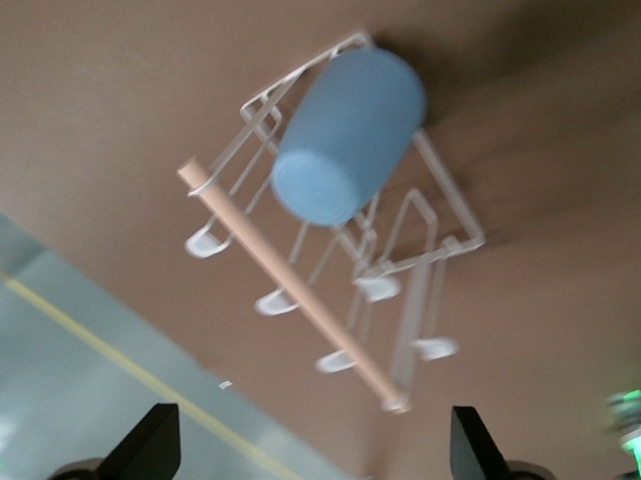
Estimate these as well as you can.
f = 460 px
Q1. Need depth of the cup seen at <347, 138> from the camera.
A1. Around 10.4in

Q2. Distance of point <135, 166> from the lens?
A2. Around 20.1in

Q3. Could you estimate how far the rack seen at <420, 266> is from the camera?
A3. Around 18.4in

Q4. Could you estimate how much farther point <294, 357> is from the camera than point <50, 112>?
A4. Around 7.9in

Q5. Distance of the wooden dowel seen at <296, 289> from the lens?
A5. Around 11.7in

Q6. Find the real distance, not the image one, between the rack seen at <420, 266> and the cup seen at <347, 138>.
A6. Around 9.3in

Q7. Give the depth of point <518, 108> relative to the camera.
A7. Around 13.5in

